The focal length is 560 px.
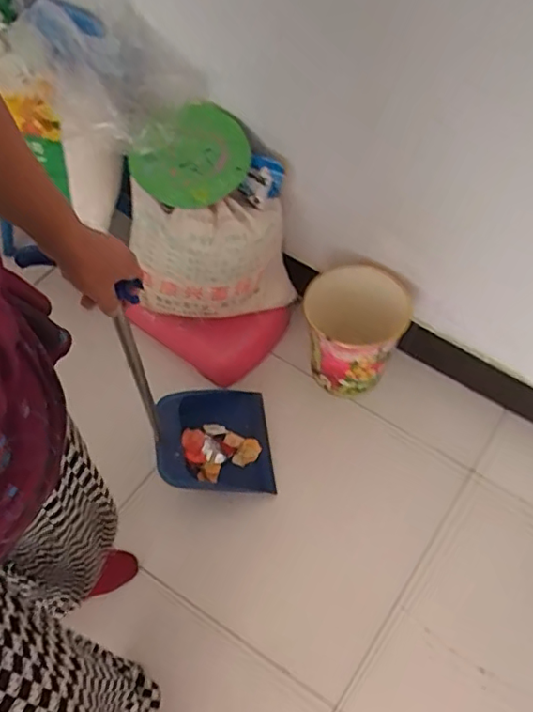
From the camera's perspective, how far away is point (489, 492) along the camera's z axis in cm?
126.2

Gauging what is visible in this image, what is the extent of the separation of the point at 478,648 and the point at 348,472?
0.48 metres

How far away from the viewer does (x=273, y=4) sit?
96.8cm

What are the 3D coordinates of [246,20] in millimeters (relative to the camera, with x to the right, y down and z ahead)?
(-28, -552, 1061)

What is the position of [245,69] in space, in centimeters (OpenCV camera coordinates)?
(-3.3, -52.1, 116.5)

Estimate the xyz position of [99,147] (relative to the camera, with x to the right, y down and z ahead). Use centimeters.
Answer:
(-34.0, -41.6, 128.8)

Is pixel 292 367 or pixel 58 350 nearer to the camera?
pixel 58 350

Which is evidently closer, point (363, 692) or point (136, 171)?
point (363, 692)

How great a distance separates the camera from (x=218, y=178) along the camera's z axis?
4.098ft

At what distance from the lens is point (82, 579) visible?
0.88 meters

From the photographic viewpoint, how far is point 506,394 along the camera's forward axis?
1.36 metres

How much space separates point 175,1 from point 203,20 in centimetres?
6.2

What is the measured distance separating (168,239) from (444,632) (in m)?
0.98

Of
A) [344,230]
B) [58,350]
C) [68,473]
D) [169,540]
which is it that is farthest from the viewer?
[344,230]

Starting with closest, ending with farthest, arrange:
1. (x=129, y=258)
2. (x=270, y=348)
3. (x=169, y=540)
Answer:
(x=129, y=258) < (x=169, y=540) < (x=270, y=348)

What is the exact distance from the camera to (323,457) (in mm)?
1343

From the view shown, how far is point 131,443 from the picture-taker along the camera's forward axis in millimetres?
1240

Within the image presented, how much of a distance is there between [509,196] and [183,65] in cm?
75.1

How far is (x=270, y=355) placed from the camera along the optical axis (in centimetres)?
146.8

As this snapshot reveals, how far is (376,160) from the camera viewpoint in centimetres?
107.4

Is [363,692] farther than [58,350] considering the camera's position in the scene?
Yes

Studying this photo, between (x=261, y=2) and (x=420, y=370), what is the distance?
0.84 metres

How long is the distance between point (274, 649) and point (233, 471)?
388mm
